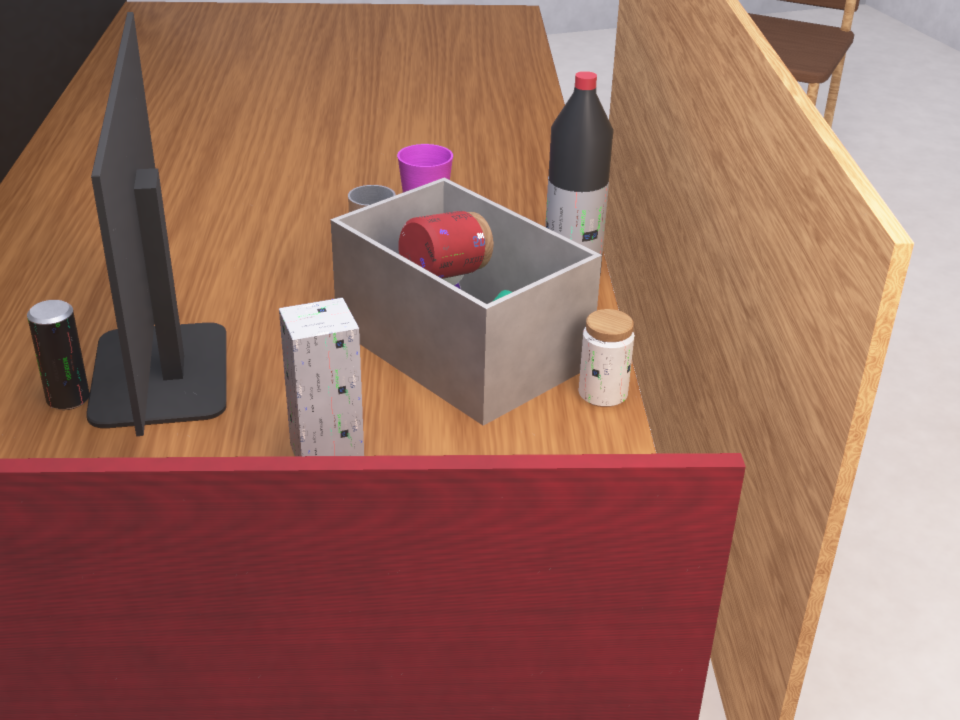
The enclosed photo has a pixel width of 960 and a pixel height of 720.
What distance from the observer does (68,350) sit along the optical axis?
4.737 feet

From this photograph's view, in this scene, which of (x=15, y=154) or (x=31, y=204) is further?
(x=15, y=154)

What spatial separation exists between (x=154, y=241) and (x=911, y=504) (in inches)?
63.37

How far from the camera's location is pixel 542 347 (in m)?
1.497

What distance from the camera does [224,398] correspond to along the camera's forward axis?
149.9 centimetres

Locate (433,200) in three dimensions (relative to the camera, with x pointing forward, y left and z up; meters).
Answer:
(1.675, 0.066, 0.225)

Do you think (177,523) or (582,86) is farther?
(582,86)

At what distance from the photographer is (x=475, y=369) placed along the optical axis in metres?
1.447

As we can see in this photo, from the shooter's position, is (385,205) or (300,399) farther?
(385,205)

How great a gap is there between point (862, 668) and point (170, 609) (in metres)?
1.296

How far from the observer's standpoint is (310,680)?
3.971 ft

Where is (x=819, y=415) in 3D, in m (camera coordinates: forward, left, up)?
(1.443, -0.412, -0.067)

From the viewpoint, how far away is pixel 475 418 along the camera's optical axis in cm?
148.6

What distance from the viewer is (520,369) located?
4.869 ft

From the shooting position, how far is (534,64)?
2.565 metres

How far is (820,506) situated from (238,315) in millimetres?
829

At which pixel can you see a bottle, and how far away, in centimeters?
(580, 167), 166.5 centimeters

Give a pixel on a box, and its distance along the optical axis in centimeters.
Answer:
[322, 379], 132.0 centimeters

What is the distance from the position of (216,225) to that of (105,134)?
0.702m
